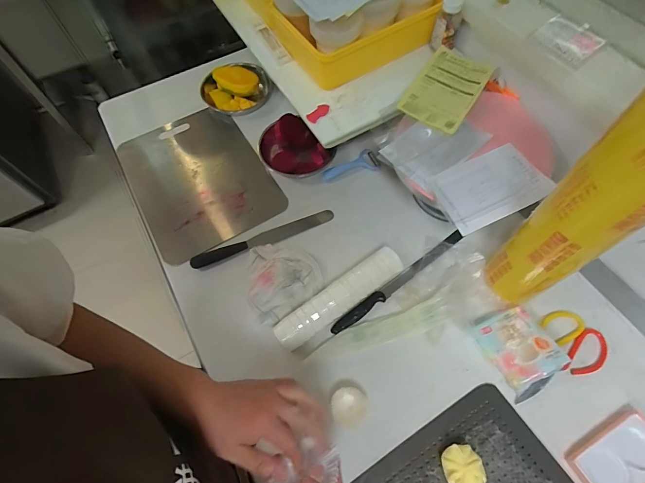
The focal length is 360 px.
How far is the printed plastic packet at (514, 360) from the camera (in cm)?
63.1
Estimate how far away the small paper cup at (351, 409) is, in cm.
61.7
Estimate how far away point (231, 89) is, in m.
0.962
